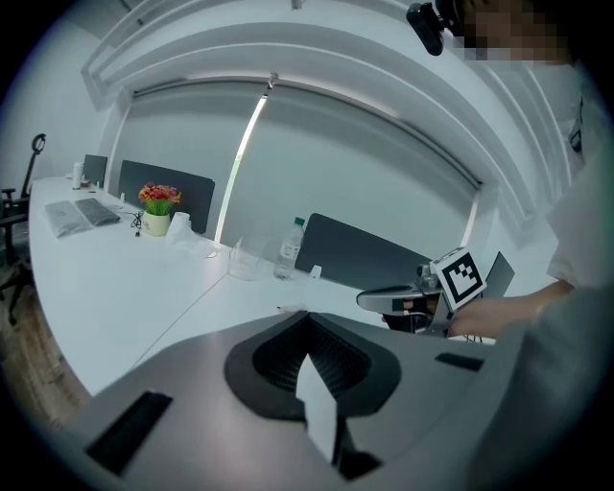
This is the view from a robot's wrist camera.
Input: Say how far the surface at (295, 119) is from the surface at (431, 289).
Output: about 99.1cm
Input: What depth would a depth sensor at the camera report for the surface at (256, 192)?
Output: about 79.8cm
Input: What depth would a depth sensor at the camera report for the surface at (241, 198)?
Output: about 80.6cm
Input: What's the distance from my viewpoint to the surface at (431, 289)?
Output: about 16.5cm
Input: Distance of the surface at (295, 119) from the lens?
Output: about 70.3cm
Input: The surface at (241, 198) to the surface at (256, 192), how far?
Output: about 10.4cm
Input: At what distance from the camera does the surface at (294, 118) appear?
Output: about 70.2cm
